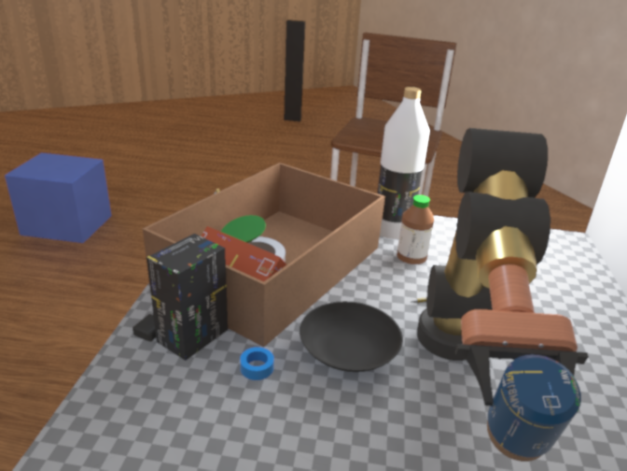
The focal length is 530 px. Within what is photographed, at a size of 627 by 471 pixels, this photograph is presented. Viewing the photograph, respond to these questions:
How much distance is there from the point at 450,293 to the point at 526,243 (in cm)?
21.4

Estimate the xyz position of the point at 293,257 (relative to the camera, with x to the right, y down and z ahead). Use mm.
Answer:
(-40, 44, 1060)

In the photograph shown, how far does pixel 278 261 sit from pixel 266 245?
20.7 centimetres

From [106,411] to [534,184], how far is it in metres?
0.620

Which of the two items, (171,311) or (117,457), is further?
(171,311)

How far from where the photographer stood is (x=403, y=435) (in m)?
0.704

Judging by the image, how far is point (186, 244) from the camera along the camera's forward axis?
78.8cm

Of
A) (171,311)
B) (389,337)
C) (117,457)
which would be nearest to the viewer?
(117,457)

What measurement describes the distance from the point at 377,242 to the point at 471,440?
0.479 metres

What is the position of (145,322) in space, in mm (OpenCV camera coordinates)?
(-265, 137, 841)

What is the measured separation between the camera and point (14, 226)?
2434 mm

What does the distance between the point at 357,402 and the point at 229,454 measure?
0.191 metres

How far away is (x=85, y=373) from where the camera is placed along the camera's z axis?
770mm

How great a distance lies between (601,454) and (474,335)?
1.077 ft

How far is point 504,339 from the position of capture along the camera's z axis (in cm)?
52.3

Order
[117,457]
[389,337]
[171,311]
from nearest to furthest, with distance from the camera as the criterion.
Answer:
[117,457] < [171,311] < [389,337]

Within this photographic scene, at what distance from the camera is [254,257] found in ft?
2.866

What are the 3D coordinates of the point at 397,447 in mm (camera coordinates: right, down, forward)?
(109, 272, 687)

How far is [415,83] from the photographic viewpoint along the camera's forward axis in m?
2.442

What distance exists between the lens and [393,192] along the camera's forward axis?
1098mm

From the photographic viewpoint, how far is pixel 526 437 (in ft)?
1.523

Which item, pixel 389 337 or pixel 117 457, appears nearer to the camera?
pixel 117 457
